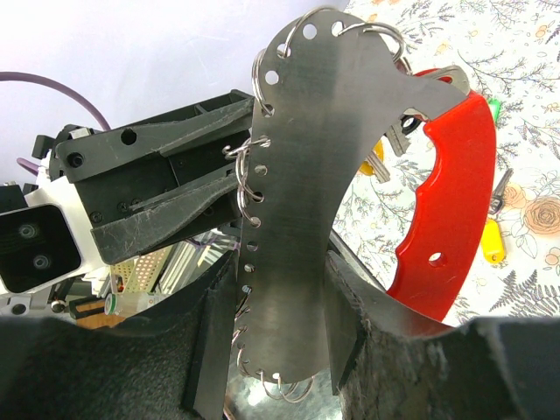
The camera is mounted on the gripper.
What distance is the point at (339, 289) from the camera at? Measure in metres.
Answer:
The depth is 0.101 m.
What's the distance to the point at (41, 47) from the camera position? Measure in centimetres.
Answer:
Roughly 54.6 cm.
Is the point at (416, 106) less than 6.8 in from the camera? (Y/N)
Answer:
Y
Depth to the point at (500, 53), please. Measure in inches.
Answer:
Its depth is about 16.0 in.
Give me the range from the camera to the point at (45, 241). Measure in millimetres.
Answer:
Looks like 171 mm.
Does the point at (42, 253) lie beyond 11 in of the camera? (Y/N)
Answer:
N
